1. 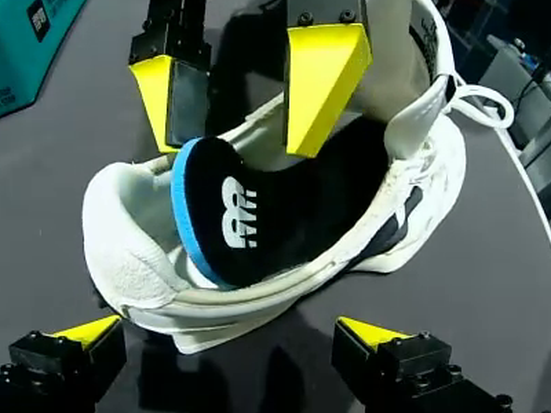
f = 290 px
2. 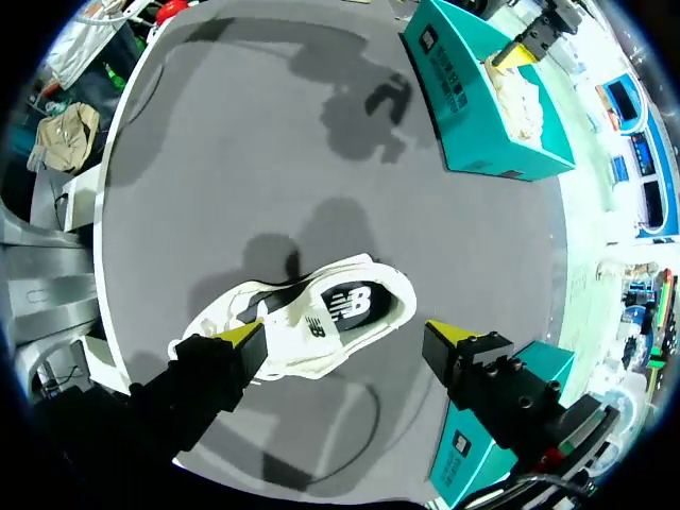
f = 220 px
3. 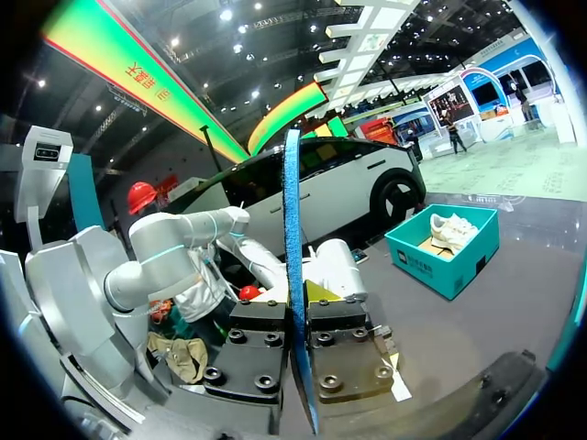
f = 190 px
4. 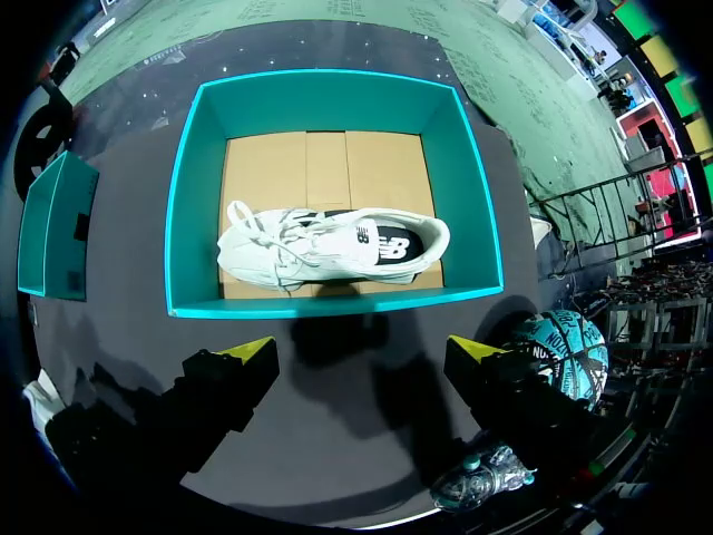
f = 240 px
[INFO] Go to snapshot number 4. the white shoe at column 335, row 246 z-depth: 0.245 m.
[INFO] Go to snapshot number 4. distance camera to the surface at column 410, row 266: 0.237 m.
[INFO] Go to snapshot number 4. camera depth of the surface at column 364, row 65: 1.296 m.
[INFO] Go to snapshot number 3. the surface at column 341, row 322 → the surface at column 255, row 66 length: 6.460 m.
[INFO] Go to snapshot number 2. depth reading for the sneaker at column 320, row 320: 0.195 m.
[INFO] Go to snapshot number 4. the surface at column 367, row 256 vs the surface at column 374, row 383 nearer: The surface at column 367, row 256.
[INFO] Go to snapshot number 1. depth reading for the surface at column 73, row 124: 0.229 m.
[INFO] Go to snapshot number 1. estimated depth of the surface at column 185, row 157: 0.090 m.
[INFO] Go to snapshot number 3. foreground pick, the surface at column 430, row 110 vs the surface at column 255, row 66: The surface at column 255, row 66.
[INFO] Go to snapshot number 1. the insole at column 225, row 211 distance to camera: 0.104 m.
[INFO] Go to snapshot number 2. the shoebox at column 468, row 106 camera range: 0.251 m.
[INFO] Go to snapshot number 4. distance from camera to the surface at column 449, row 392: 0.357 m.
